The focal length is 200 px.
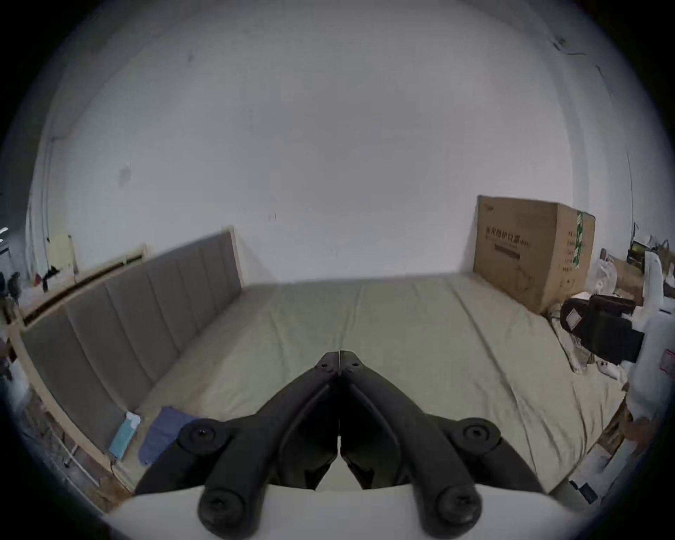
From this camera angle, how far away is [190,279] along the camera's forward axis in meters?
0.675

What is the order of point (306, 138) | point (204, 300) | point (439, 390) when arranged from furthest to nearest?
point (306, 138)
point (204, 300)
point (439, 390)

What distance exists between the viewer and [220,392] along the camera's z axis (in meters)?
0.416

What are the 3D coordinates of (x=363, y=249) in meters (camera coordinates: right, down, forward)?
(0.144, -0.124, 1.117)

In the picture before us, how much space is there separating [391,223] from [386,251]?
0.163 metres

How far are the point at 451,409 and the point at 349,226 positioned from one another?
0.949m

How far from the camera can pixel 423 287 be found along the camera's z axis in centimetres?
97.4

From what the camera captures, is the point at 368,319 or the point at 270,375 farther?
the point at 368,319

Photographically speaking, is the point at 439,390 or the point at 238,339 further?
the point at 238,339

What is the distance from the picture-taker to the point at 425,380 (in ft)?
1.429

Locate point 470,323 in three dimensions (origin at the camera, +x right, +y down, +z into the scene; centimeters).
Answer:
(49.9, 19.8, 63.0)

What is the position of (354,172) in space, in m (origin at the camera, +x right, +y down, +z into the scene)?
(0.089, -0.526, 0.983)

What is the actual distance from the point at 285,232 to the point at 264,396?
0.862m

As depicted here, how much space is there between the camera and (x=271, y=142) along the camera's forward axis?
0.921 meters

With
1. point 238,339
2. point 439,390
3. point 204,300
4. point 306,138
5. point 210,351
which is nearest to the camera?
point 439,390

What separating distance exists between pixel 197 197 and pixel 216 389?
3.694ft

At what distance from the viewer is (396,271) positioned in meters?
1.158

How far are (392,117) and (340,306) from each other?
1.042 meters

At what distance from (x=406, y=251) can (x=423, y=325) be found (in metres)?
0.551

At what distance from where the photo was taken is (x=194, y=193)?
0.999 metres

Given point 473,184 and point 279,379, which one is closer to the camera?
point 279,379

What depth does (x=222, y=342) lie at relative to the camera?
2.088ft

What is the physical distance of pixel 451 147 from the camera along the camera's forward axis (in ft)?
2.971
